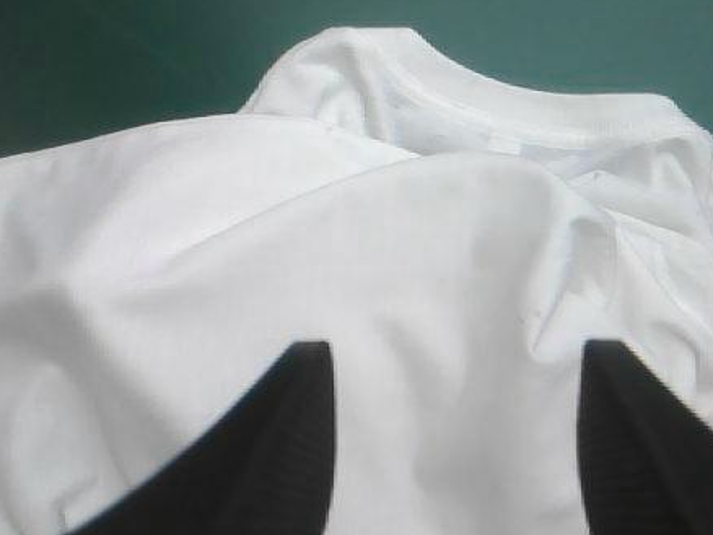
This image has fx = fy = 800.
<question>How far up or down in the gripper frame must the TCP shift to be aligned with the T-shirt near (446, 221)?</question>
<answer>down by 2.6 inches</answer>
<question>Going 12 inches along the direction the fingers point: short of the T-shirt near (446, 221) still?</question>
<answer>no</answer>
